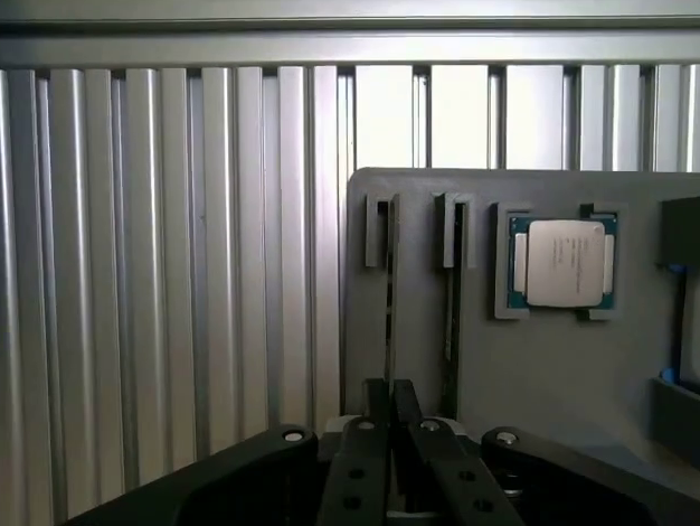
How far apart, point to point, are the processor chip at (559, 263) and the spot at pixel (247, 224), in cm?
15.9 centimetres
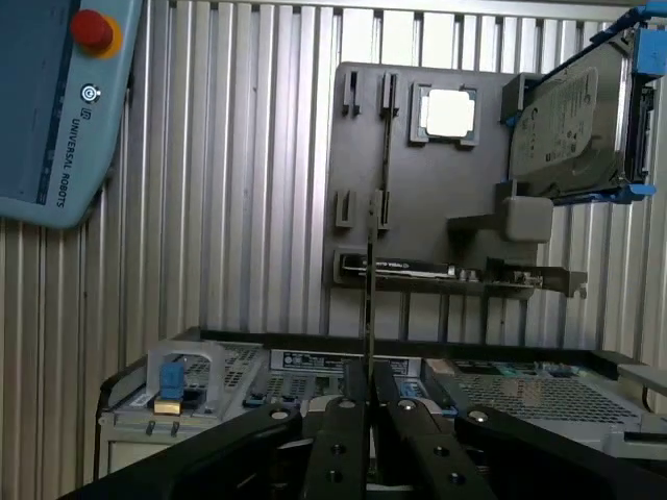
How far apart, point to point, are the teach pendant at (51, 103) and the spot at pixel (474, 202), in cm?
39.5 centimetres
